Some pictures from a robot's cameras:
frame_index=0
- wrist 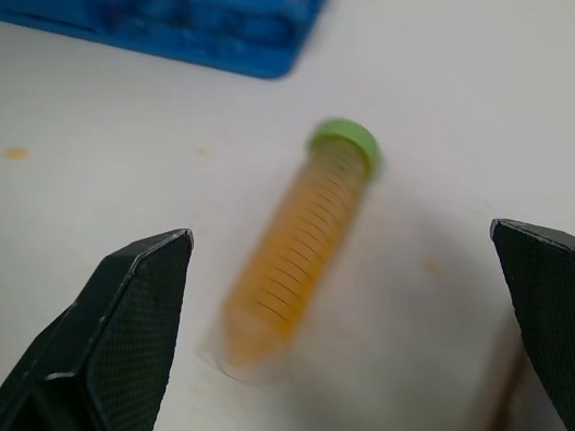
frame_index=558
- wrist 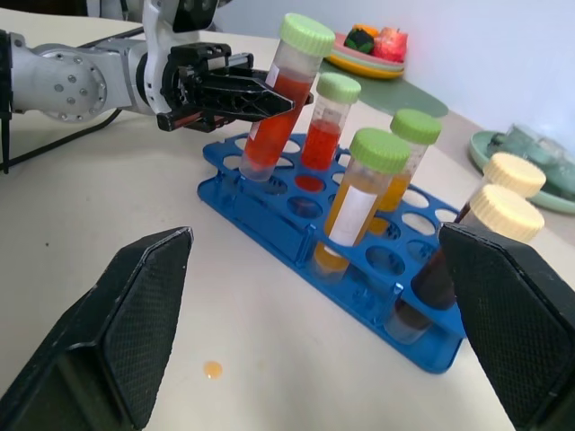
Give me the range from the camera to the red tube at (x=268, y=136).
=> Roughly 9.7 in.
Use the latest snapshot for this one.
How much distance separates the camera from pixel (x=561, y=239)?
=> Roughly 15.6 in.
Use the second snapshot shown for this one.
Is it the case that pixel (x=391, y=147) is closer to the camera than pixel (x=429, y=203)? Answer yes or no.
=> Yes.
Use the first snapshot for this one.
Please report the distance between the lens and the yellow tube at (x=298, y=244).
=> Roughly 6.5 in.
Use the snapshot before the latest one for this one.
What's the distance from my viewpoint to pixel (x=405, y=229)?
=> Roughly 7.6 in.
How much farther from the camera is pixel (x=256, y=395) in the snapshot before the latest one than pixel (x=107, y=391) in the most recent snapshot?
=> 3.5 in.
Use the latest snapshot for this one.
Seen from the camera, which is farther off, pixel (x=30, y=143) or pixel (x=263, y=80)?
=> Pixel (x=30, y=143).
